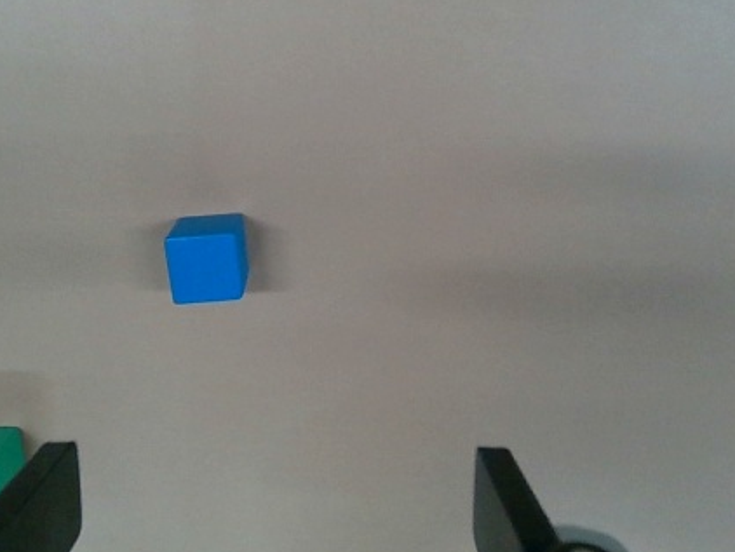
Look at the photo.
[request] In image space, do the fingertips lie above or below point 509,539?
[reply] The fingertips appear above point 509,539 in the photo.
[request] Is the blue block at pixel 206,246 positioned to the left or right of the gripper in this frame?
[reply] Left, as far as I can tell.
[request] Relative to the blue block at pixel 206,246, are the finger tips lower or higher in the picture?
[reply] The finger tips are lower in the picture.
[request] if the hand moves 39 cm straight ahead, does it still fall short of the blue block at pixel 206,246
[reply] no
